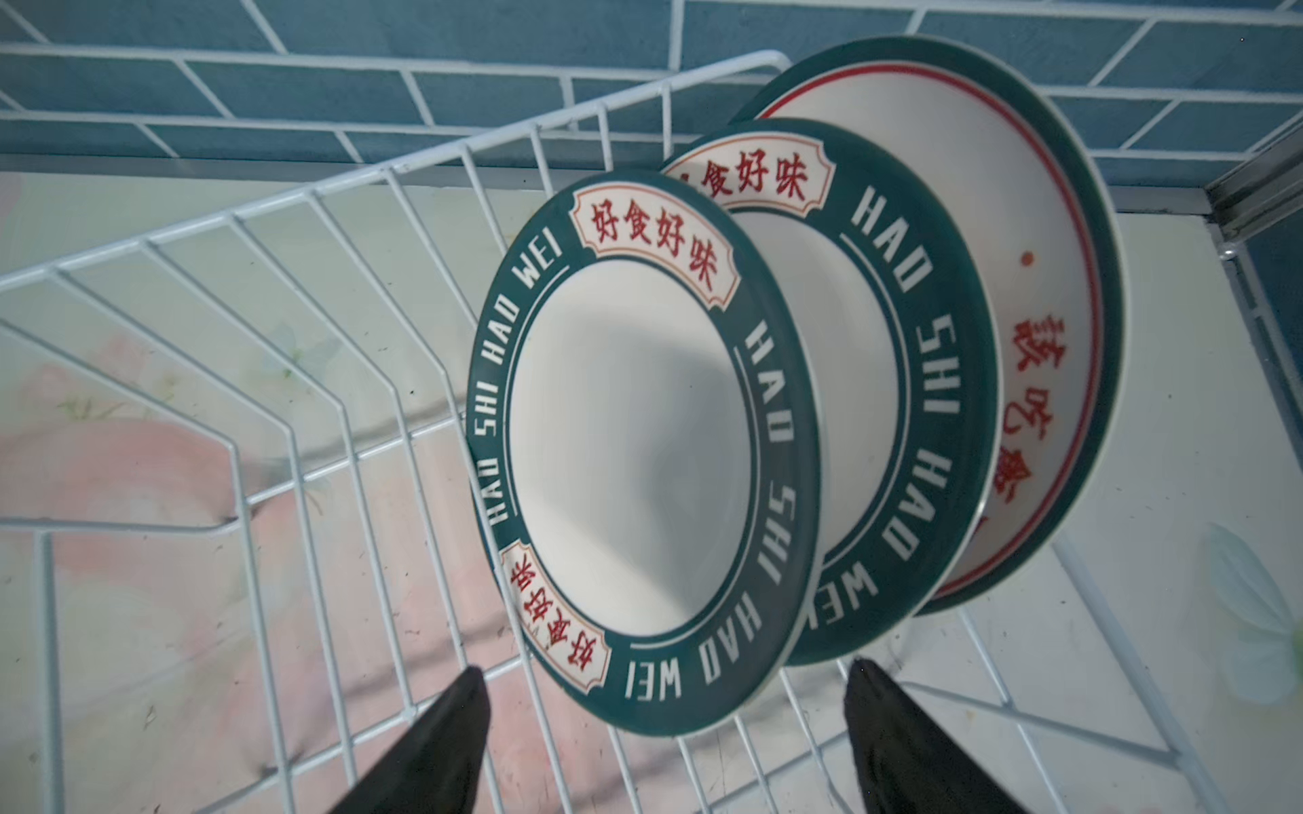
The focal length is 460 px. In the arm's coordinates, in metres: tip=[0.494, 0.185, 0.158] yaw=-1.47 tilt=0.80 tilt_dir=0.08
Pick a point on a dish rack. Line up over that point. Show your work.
Dish rack: pixel (151, 249)
Spot straight below the gripper: (652, 651)
Error right in the picture ≈ -0.159 m
Error up in the picture ≈ 0.115 m
Picture right, in the arm's axes = (cos(yaw), sin(yaw)) = (cos(-1.47), sin(-1.47)) = (0.101, -0.995)
Picture up, in the arm's axes = (-sin(yaw), cos(yaw)) = (0.995, 0.101)
Move = error right · picture right + error up · picture up = -0.159 · (0.101, -0.995) + 0.115 · (0.995, 0.101) = (0.098, 0.170) m
New position = tip + move = (0.494, 0.185) + (0.098, 0.170) = (0.592, 0.355) m
Length of the move = √(0.098² + 0.170²) = 0.196 m
Already lined up (within 0.02 m)? 0.196 ≥ 0.02, so no
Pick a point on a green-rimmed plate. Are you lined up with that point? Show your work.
Green-rimmed plate: pixel (645, 416)
Spot straight below the gripper: (652, 651)
Error right in the picture ≈ -0.004 m
Error up in the picture ≈ 0.074 m
Picture right, in the arm's axes = (cos(yaw), sin(yaw)) = (cos(-1.47), sin(-1.47)) = (0.101, -0.995)
Picture up, in the arm's axes = (-sin(yaw), cos(yaw)) = (0.995, 0.101)
Move = error right · picture right + error up · picture up = -0.004 · (0.101, -0.995) + 0.074 · (0.995, 0.101) = (0.073, 0.011) m
New position = tip + move = (0.494, 0.185) + (0.073, 0.011) = (0.567, 0.196) m
Length of the move = √(0.073² + 0.011²) = 0.074 m
Lined up (within 0.02 m)? 0.074 ≥ 0.02, so no
